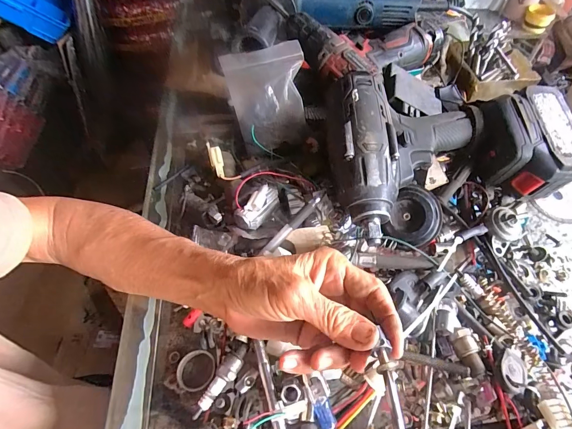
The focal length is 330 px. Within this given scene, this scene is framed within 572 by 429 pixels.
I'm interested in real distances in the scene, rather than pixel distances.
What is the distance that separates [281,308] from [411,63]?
0.40m

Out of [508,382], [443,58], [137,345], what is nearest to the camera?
[508,382]

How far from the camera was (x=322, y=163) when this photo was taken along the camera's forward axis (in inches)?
14.65

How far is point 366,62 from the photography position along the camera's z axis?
1.319ft

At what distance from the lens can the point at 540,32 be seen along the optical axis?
1584 mm

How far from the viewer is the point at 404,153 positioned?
1.065ft

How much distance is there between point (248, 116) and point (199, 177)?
92mm

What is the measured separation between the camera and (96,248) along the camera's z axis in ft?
1.01

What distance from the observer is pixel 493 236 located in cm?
31.8

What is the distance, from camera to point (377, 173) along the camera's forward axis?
292 millimetres

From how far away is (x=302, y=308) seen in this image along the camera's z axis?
20.6 cm

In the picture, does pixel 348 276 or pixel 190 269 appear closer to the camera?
pixel 348 276

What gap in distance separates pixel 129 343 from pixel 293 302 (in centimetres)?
18.2

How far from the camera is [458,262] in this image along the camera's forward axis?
1.057ft

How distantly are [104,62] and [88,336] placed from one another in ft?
3.44

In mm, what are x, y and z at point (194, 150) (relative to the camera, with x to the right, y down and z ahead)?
(-113, -81, 433)

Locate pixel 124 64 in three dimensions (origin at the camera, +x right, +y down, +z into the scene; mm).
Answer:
(-646, -606, 1425)

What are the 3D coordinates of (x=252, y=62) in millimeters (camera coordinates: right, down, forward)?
(-38, -178, 394)

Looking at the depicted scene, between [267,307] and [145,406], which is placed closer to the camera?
[267,307]

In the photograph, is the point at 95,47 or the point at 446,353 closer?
the point at 446,353

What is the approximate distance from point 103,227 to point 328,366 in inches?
9.18

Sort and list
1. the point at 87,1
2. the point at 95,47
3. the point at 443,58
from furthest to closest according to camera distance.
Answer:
the point at 95,47
the point at 87,1
the point at 443,58

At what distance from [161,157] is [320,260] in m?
0.28
